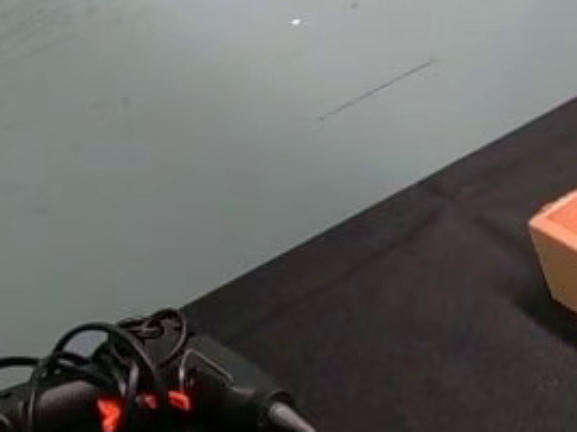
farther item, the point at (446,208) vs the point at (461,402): the point at (446,208)
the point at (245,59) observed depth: 71.9 cm
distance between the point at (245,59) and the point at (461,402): 44.8 cm
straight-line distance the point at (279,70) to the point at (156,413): 41.9 cm
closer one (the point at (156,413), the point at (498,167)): the point at (156,413)
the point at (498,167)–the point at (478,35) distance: 34.3 cm
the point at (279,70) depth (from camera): 73.1 cm
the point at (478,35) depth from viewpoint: 77.7 cm
